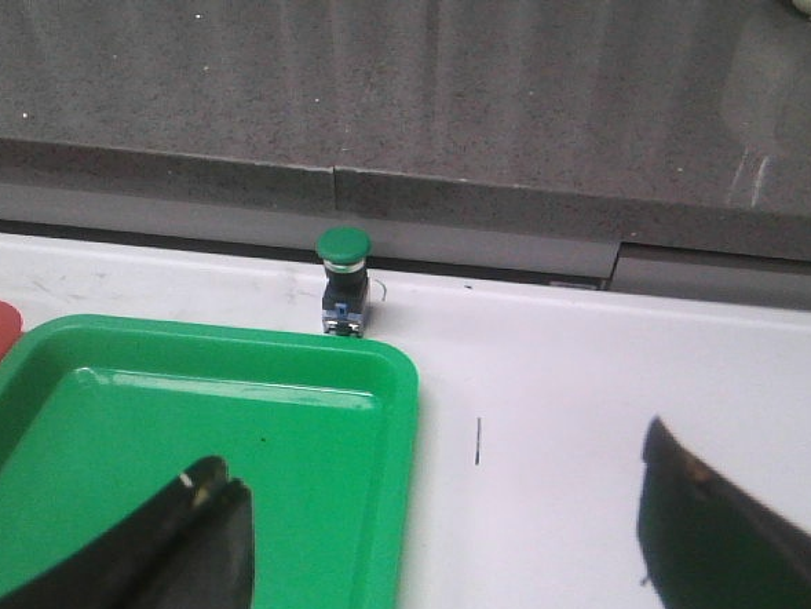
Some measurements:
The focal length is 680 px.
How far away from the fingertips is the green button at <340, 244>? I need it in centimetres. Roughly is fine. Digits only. 37
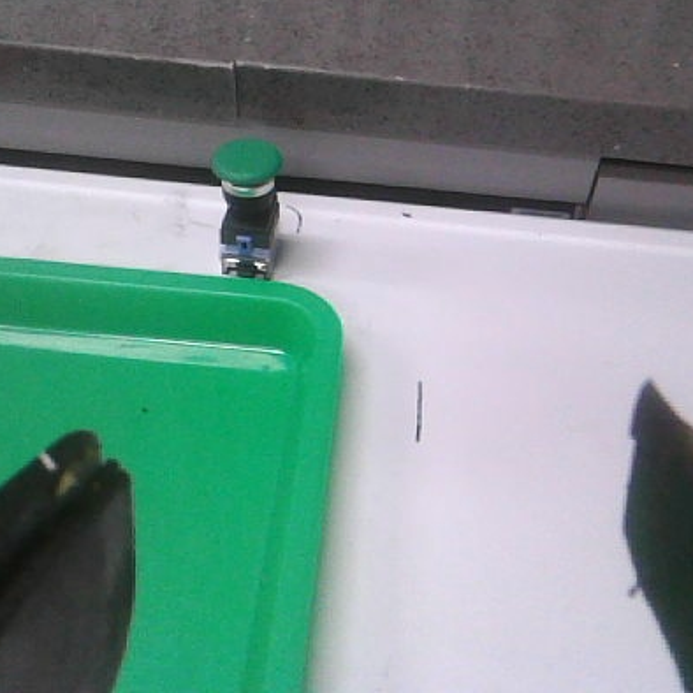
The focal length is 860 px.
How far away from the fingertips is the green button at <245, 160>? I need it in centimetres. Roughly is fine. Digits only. 37
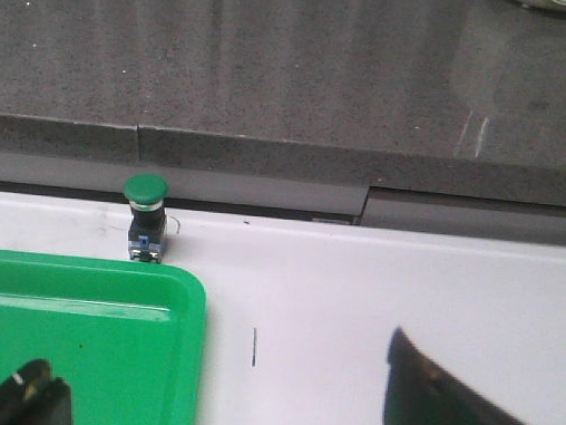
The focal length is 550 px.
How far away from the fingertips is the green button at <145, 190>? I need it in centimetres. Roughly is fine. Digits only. 37
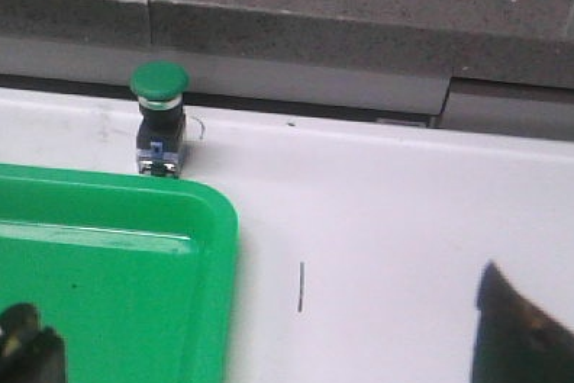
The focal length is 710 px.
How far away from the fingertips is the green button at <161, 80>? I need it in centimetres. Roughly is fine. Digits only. 37
